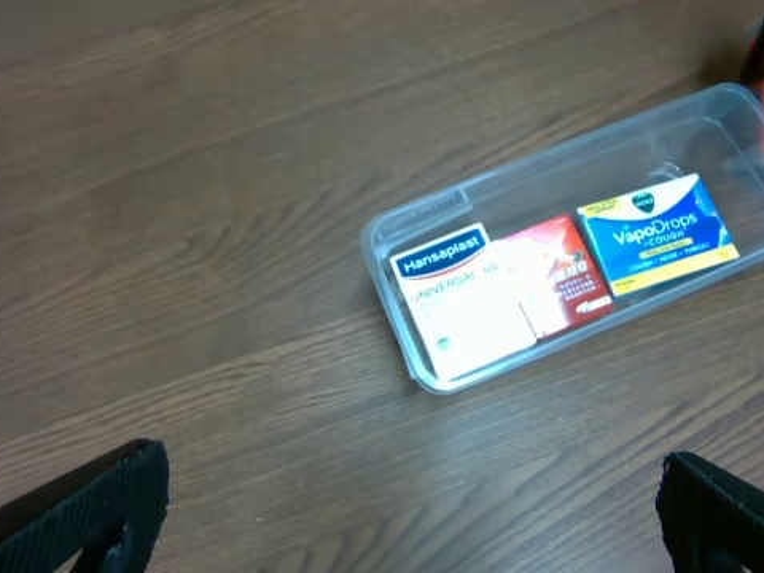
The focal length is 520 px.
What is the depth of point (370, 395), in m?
0.425
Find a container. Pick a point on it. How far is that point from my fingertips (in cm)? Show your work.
Where the fingertips would meet: pixel (405, 471), depth ≈ 9.5 cm
Container: pixel (707, 136), depth ≈ 43.4 cm
Ahead = object depth − fingertip depth = 43.4 − 9.5 = 33.9 cm
Right of the fingertips ≈ 25.2 cm
Down from the fingertips ≈ -16.2 cm
Distance = √(ahead² + right² + down²) = √(33.9² + 25.2² + (-16.2)²) = 45.2 cm
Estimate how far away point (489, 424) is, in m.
0.419
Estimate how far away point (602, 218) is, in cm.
43.2
